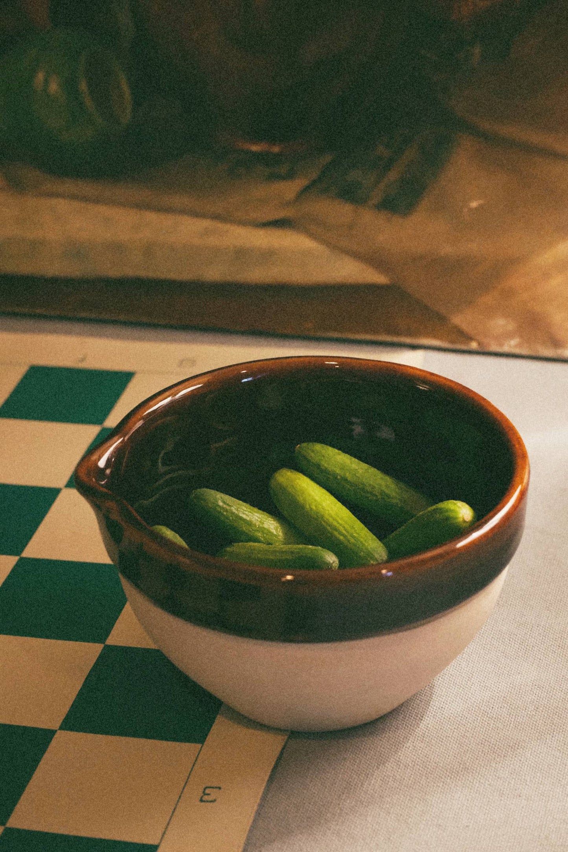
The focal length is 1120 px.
Length of the straight line joining the brown glazed rim @ x=306, y=577 and the small cucumber @ x=360, y=484 (centimeters)?

9.9

What's the spatial distance between point x=77, y=616 and point x=468, y=678 (centimeters)?

18.0

I need to know which of point x=468, y=678 and the brown glazed rim @ x=306, y=577 is farther from the camera.

point x=468, y=678

100 cm: is the small cucumber @ x=360, y=484 farther than that from the camera? Yes or no?

No

What's the distance to point x=77, y=616 from the camera position (centimeters)?

51.6

Distance of point x=210, y=444 from the lens (centimeters)?

48.9

depth from camera for point x=220, y=425
(Unit: centimeters)

48.6

